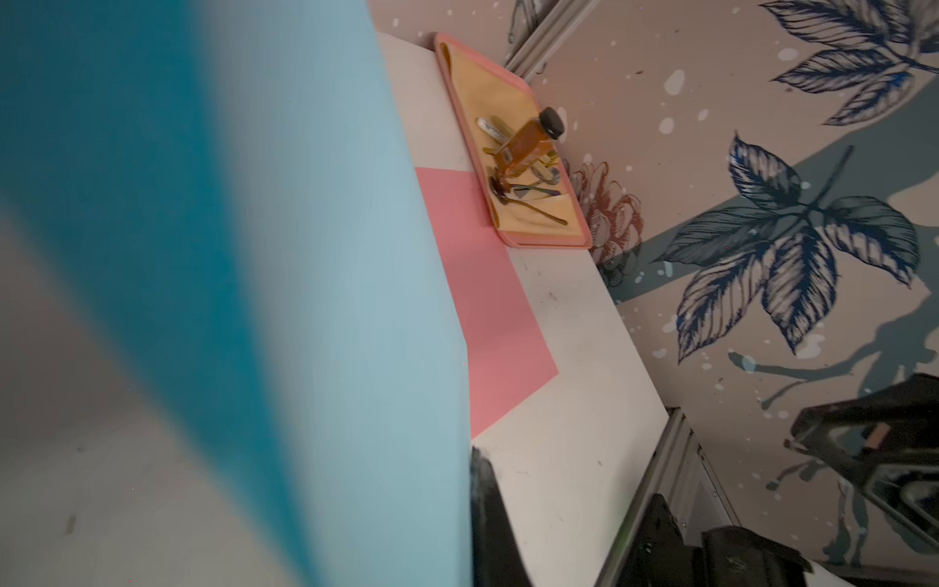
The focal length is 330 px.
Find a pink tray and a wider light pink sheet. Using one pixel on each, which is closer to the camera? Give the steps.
Pink tray: at (516, 239), depth ≈ 49.5 cm
Wider light pink sheet: at (506, 349), depth ≈ 40.0 cm
Depths: 40.0 < 49.5
Closer to the camera: wider light pink sheet
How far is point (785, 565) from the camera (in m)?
0.323
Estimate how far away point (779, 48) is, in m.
0.462
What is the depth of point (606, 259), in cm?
68.6
